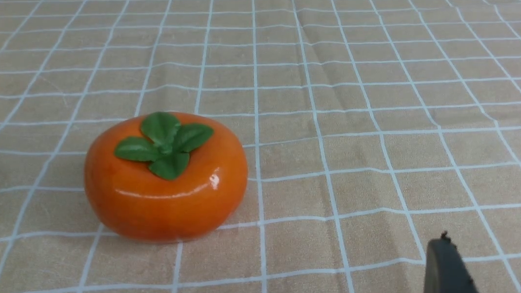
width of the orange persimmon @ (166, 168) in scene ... 9 cm
